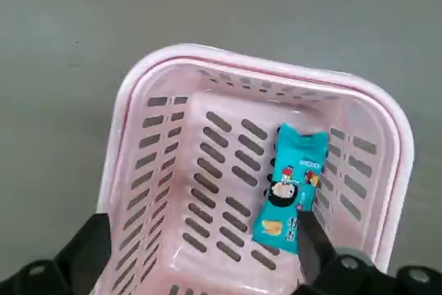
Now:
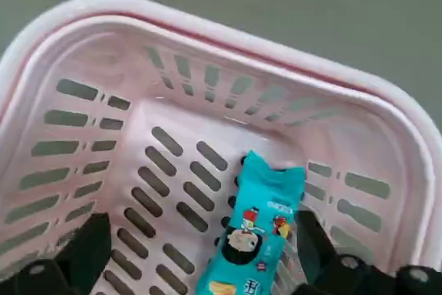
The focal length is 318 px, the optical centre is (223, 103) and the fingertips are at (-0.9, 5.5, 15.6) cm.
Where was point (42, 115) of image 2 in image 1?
[141, 124]
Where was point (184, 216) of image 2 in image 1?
[238, 176]
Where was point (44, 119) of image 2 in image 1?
[142, 125]
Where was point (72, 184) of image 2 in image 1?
[159, 162]
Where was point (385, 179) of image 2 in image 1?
[374, 142]
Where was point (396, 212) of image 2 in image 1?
[379, 165]
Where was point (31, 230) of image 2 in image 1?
[141, 194]
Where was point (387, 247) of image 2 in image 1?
[374, 187]
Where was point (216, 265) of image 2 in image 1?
[266, 209]
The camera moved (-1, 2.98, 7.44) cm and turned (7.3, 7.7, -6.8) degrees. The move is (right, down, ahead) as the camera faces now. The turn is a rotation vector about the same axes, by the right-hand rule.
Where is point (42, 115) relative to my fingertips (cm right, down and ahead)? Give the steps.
Same point in image 1: (141, 124)
Lens distortion: small
With the camera's turn undone = (141, 124) rotated by (-7.3, -7.7, 6.8) degrees = (87, 154)
Parallax in x = 87 - 42 = 45 px
Pixels from centre = 87 - 223 = -136 px
Depth = (focal length × move right - pixels from centre × move ahead) / parallax = (318 × (-1) - (-136) × 7.44) / 45 = (-318 - (-1011.84)) / 45 = 693.84 / 45 = 15.4 cm
Right of the camera = (x - centre x) × depth / focal length = (42 - 223) × 15.4 / 318 = -8.8 cm
Down from the camera = (y - centre y) × depth / focal length = (115 - 103) × 15.4 / 318 = 0.6 cm
Offset = (right, down, depth) - fingertips = (-8.8, 0.6, 15.4) - (-0.9, 5.5, 15.6) = (-7.9, -4.9, -0.2) cm
Is that point where the fingertips would close? no
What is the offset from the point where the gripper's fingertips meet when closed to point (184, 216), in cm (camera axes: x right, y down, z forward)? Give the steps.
Same point in image 1: (238, 176)
Lens distortion: small
With the camera's turn undone = (238, 176) rotated by (-7.3, -7.7, 6.8) degrees = (183, 219)
Parallax in y = 219 - 216 = 3 px, too small to triangulate
Depth by eye ≈ 27.2 cm
Right of the camera = (x - centre x) × depth / focal length = (184 - 223) × 27.2 / 318 = -3.3 cm
Down from the camera = (y - centre y) × depth / focal length = (216 - 103) × 27.2 / 318 = 9.7 cm
Offset = (right, down, depth) - fingertips = (-3.3, 9.7, 27.2) - (-0.9, 5.5, 15.6) = (-2.4, 4.2, 11.6) cm
Is that point where the fingertips would close? no
